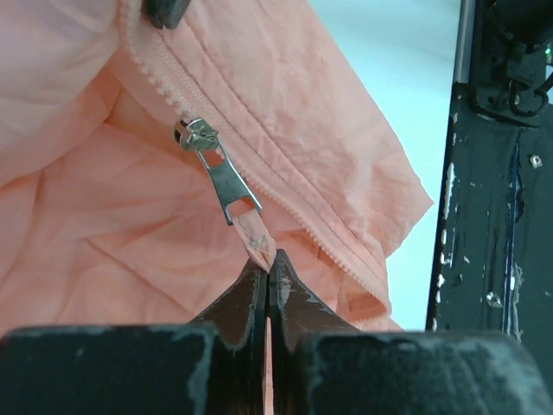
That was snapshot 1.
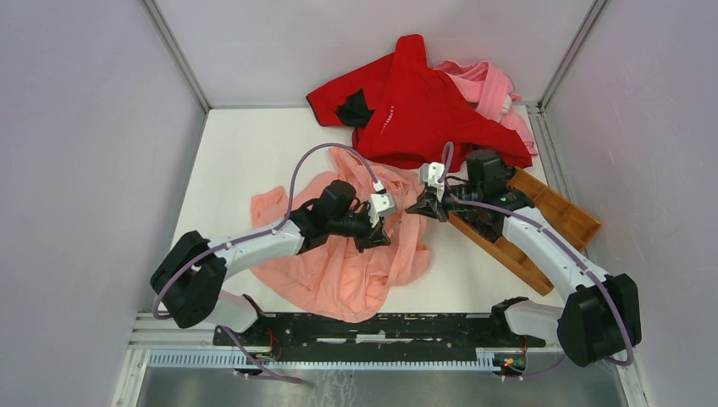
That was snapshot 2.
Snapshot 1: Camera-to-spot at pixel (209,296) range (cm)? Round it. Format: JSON {"estimate_cm": 22}
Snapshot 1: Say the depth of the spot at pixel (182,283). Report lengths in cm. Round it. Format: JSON {"estimate_cm": 21}
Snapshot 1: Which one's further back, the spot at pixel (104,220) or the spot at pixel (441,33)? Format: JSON {"estimate": "spot at pixel (441,33)"}
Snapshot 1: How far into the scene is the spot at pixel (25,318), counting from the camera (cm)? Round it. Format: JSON {"estimate_cm": 19}
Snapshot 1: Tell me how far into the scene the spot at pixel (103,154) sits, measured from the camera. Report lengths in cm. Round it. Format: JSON {"estimate_cm": 21}
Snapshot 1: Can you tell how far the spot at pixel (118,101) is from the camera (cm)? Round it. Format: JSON {"estimate_cm": 21}
